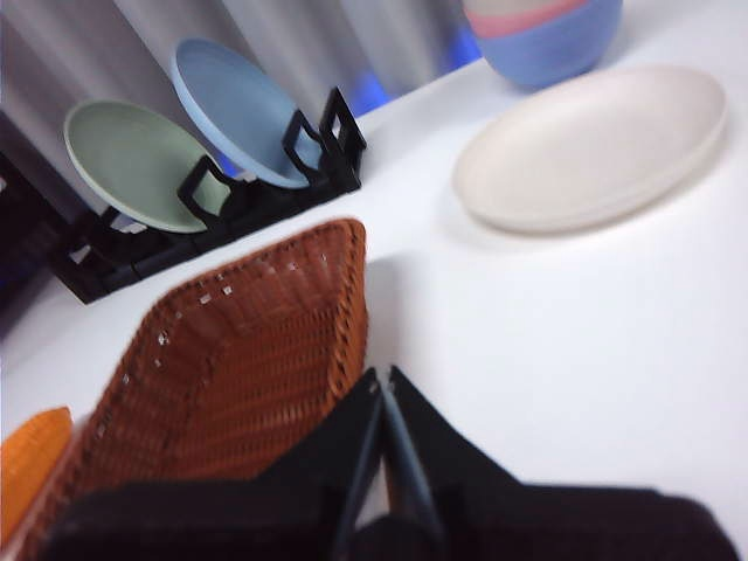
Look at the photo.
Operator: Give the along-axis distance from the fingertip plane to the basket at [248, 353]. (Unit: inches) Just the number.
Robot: 10.9
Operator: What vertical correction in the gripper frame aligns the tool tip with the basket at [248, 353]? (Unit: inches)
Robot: down by 5.6
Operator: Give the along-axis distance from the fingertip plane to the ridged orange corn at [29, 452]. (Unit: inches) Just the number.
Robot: 8.0
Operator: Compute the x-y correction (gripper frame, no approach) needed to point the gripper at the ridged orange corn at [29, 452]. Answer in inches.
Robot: left by 10.0 and down by 7.1
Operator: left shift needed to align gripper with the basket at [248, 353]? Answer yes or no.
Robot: Yes.
